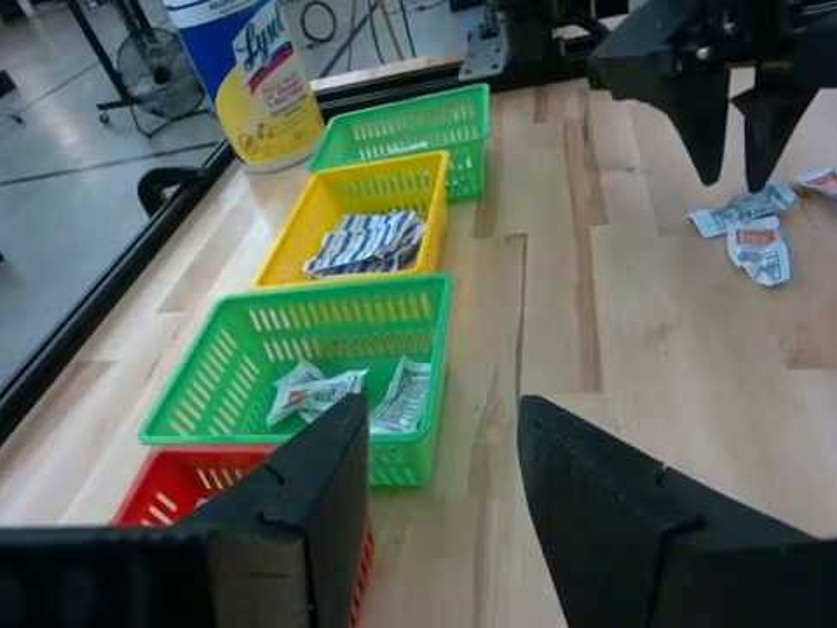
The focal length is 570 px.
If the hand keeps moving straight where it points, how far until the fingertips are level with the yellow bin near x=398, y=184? 14.5 inches
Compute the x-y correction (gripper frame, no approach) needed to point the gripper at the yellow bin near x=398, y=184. left: 0.3 inches; up: 0.1 inches
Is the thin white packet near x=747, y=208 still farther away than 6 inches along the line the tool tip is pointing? yep
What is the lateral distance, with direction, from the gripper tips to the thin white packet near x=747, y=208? right: 8.8 inches
